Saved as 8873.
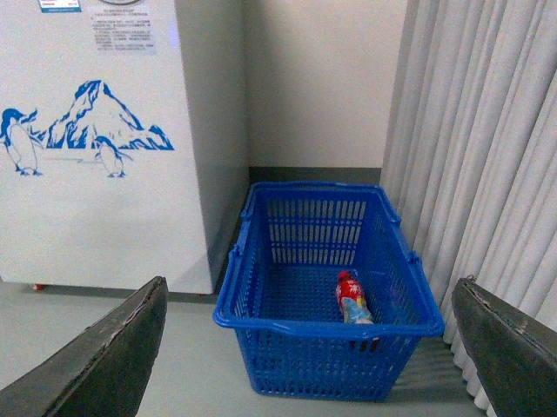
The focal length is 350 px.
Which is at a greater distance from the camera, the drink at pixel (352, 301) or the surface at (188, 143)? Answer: the drink at pixel (352, 301)
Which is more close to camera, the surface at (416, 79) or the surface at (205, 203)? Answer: the surface at (205, 203)
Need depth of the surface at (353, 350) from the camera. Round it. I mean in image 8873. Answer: 22 in
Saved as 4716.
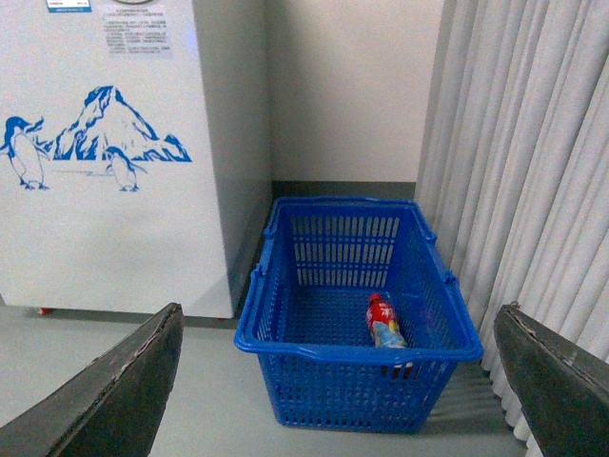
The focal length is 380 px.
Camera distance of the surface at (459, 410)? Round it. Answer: 27 in
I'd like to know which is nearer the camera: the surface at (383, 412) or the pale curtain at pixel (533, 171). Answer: the pale curtain at pixel (533, 171)
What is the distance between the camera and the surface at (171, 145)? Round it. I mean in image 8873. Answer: 24 in
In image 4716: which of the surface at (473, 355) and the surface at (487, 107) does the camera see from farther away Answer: the surface at (487, 107)
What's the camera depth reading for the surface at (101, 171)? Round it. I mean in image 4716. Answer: 24 in
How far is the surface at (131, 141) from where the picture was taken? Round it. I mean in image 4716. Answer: 23 in
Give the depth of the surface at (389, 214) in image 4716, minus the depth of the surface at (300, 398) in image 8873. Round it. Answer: 7 in
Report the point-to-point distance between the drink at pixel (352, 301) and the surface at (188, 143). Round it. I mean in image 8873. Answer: 19 in
